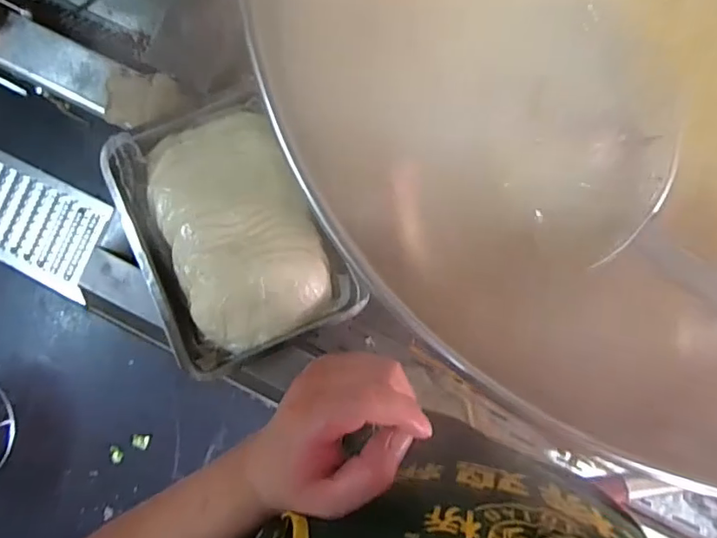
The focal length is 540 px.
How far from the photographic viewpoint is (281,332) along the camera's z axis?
0.710 meters

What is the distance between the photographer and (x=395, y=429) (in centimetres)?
32.8

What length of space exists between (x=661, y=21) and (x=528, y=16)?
0.434ft

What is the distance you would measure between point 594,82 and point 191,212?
492 millimetres

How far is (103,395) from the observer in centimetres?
154.2

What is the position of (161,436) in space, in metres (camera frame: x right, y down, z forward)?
(-0.585, 0.485, 1.558)

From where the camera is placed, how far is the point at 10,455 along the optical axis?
5.071 feet

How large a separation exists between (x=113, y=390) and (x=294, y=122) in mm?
1264

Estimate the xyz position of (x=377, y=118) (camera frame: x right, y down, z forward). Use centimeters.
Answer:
(1.8, -17.0, 60.0)

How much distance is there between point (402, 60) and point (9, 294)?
1.591 metres

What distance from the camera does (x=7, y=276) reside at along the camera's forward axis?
1.627 metres

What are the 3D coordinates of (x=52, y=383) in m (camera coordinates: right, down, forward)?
(-0.931, 0.345, 1.572)

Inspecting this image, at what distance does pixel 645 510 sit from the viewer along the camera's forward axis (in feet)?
2.623

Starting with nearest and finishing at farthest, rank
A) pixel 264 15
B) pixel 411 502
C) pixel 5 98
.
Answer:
pixel 411 502, pixel 264 15, pixel 5 98

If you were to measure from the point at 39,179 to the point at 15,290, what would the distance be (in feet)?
1.204

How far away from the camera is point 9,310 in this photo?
1626 millimetres

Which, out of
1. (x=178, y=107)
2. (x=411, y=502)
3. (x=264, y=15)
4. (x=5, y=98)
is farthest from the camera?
(x=5, y=98)

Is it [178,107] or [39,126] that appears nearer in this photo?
[178,107]

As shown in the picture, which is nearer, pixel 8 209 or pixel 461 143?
pixel 461 143

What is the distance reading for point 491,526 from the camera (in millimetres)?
352

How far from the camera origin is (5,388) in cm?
156.9

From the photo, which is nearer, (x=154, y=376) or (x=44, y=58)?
(x=44, y=58)

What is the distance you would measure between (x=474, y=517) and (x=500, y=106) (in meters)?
0.411
